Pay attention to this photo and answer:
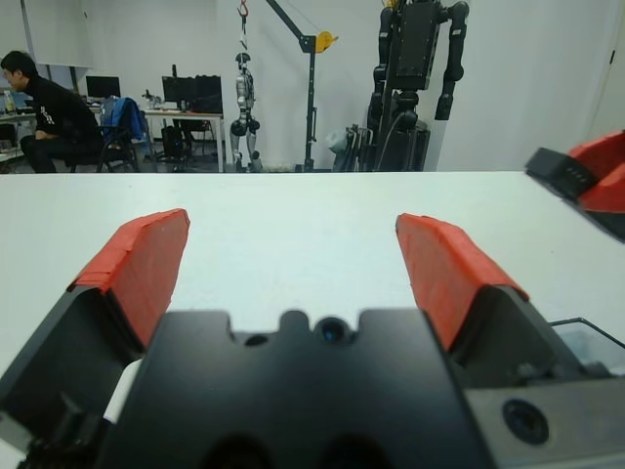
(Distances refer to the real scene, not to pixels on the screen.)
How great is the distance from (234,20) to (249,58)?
0.358 metres

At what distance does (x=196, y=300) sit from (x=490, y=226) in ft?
1.315

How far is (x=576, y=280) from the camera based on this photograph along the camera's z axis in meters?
0.283

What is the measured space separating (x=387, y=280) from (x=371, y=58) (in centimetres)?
281.6

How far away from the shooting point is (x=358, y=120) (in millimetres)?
2696

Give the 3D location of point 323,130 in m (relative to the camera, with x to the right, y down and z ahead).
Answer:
(0.266, -1.083, 2.733)

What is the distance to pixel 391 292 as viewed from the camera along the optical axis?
0.258 m

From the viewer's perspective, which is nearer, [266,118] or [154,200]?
[154,200]

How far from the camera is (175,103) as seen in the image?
288.5 cm

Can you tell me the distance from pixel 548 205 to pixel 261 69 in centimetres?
257.2

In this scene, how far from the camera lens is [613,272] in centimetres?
30.0

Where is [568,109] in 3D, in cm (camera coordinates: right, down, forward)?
(226.8, -113.5, 236.9)

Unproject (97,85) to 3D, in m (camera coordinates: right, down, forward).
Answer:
(-2.142, -1.746, 3.146)

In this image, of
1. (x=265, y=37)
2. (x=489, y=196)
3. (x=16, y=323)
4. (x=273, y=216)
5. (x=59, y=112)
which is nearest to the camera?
(x=16, y=323)

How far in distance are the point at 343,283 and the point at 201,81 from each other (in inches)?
122.91

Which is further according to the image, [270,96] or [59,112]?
[270,96]

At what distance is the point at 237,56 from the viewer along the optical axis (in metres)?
2.314

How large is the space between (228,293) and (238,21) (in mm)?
2832

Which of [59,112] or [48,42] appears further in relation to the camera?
[48,42]

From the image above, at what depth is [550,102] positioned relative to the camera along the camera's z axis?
92.54 inches

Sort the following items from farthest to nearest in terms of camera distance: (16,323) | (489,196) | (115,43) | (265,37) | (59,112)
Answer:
(115,43) > (265,37) > (59,112) > (489,196) > (16,323)

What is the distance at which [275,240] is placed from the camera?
1.143 ft

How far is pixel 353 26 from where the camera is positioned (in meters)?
2.394
